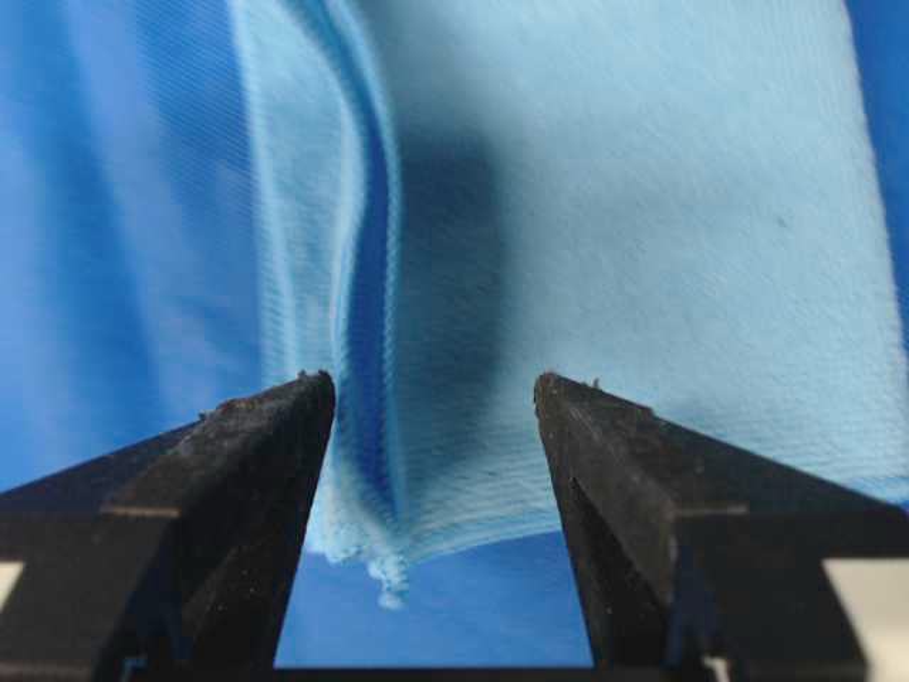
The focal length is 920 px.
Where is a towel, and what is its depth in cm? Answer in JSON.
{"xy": [617, 192], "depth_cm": 21.1}
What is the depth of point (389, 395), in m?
0.20
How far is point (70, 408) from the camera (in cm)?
21.7
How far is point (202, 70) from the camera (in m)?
0.22
